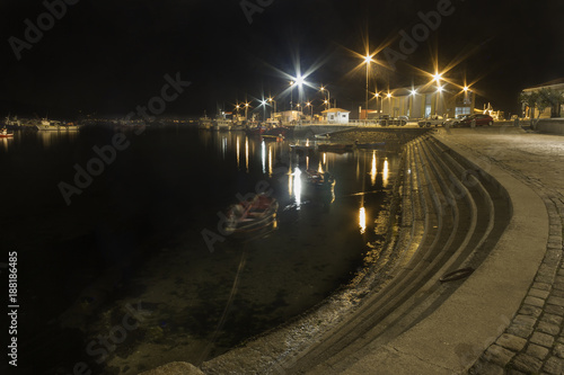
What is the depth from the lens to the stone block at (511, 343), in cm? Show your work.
Edges: (498, 337), (524, 346)
Real size across the line of sight ≈ 26.7 cm
Size in pixels = √((524 − 498)² + (346 − 337)²) = 28 px
Focal length ≈ 370 px
Distance = focal length × real size / size in pixels = 370 × 26.7 / 28 = 352.8 cm
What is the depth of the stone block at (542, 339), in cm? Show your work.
Edges: (531, 336), (553, 342)
Real size across the line of sight ≈ 22.6 cm
Size in pixels = √((553 − 531)² + (342 − 336)²) = 23 px
Distance = focal length × real size / size in pixels = 370 × 22.6 / 23 = 363.6 cm
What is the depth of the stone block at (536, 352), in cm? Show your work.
Edges: (527, 347), (547, 354)
Real size across the line of sight ≈ 20.6 cm
Size in pixels = √((547 − 527)² + (354 − 347)²) = 21 px
Distance = focal length × real size / size in pixels = 370 × 20.6 / 21 = 363.0 cm
